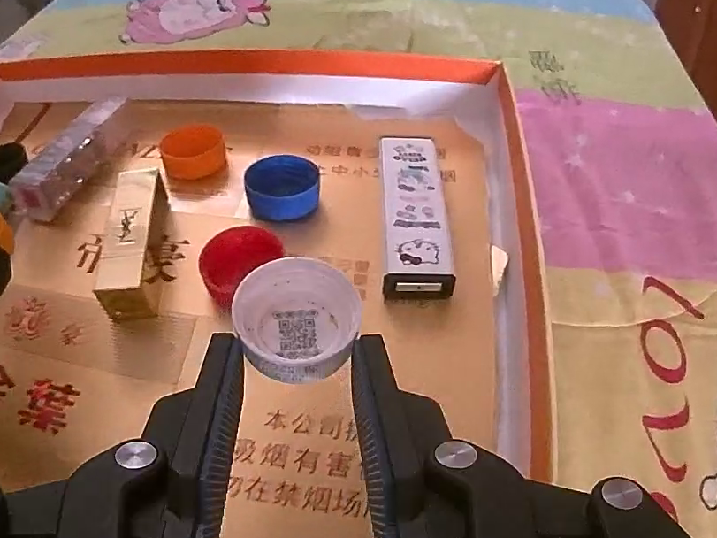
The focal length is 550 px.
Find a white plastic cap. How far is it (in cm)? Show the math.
Pixel: (296, 320)
Opposite edges: (273, 260), (325, 378)
Size in pixels = sqrt((325 - 273)^2 + (378 - 260)^2) = 129 px
True size ≈ 3.1 cm
Depth = focal length * true size / size in pixels = 550 * 3.1 / 129 = 13.2 cm
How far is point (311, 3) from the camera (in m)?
0.380
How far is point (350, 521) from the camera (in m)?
0.136
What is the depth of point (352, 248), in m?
0.204
